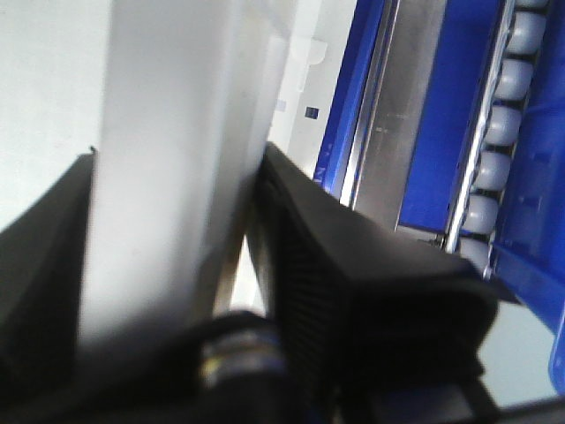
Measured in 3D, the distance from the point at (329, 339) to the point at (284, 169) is 2.0 inches.
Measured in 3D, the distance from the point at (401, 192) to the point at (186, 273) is 9.9 inches.
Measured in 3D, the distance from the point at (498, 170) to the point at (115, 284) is 12.8 inches.
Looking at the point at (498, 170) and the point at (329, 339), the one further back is the point at (498, 170).
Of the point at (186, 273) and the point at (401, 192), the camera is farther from the point at (401, 192).
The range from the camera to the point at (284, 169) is 4.2 inches.
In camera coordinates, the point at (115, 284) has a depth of 3.1 inches.
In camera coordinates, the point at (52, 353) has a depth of 2.9 inches.
